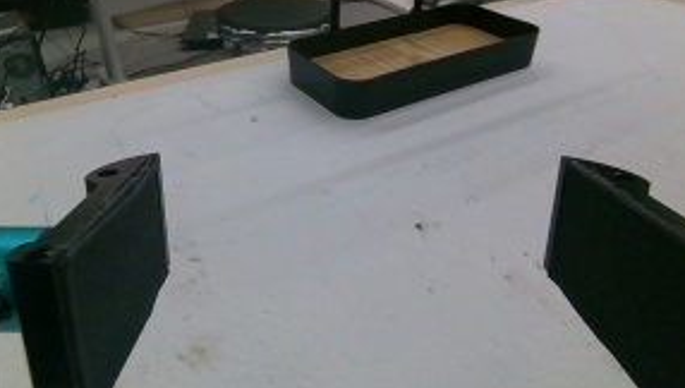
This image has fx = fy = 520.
[INFO] the spot at (x=166, y=13) distance to camera: 2.53 meters
[INFO] more distant of the spot at (x=199, y=5) / the spot at (x=70, y=152): the spot at (x=199, y=5)
[INFO] the spot at (x=97, y=56) camera range: 1.98 meters
[INFO] closer one (the spot at (x=154, y=219), the spot at (x=271, y=305)): the spot at (x=154, y=219)
[INFO] the spot at (x=58, y=61) camera distance: 1.99 meters
